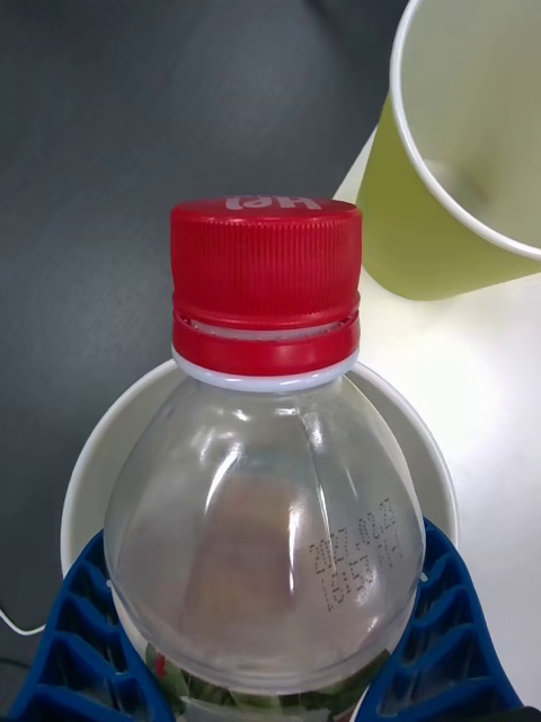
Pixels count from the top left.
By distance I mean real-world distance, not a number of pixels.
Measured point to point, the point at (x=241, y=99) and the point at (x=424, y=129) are 100.3 centimeters apart.
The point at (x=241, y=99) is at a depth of 124.3 centimeters.
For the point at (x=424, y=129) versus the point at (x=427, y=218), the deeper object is the point at (x=424, y=129).
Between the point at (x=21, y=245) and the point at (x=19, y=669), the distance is 112.0 centimeters.
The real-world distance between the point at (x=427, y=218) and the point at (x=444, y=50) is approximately 14.6 centimeters.
